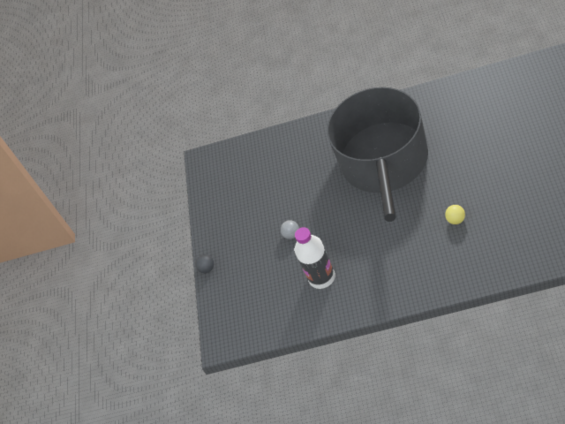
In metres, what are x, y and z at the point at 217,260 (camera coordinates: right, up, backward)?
(-0.139, -0.103, -2.171)

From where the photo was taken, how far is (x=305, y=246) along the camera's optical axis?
1.959 meters

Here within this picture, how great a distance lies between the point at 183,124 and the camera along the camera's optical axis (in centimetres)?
370.8

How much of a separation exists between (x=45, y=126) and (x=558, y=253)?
246.1 cm

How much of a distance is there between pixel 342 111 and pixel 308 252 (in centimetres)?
38.3

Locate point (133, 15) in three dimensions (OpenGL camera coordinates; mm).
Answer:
(-609, 804, -4154)

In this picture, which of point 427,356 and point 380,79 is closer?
point 427,356

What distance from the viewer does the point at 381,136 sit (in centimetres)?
224.2

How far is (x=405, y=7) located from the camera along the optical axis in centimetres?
375.0

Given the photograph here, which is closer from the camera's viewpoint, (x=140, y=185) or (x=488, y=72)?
(x=488, y=72)

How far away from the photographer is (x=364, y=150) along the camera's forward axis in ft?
7.323

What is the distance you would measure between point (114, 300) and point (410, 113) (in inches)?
58.68

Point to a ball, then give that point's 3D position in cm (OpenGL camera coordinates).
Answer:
[289,229], at (1.4, -3.6, -212.0)

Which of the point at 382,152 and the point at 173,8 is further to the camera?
the point at 173,8

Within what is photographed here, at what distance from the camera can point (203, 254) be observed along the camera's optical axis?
7.036 feet

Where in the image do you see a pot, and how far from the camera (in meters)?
(376,136), 2.246 meters

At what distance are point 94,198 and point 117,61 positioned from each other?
67.7 centimetres

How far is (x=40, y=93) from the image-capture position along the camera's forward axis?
402.9cm

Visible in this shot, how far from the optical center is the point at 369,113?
2.237 metres
